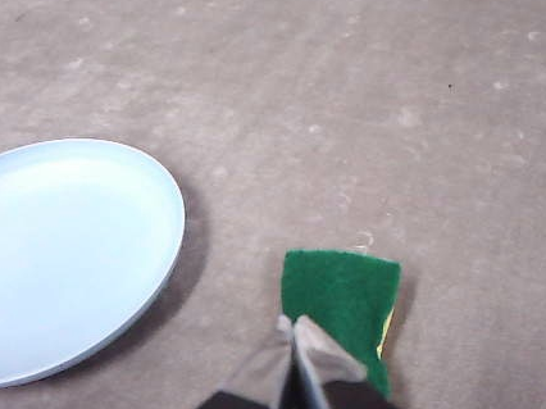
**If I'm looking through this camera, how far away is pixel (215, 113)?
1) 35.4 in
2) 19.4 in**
2

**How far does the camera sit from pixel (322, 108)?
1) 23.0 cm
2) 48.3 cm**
2

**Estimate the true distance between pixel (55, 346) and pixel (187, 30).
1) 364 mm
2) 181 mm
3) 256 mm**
1

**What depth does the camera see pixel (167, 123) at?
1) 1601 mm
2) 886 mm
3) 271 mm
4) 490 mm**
4

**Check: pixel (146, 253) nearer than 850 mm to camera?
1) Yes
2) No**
1

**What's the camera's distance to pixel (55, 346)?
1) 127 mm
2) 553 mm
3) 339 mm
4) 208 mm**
3

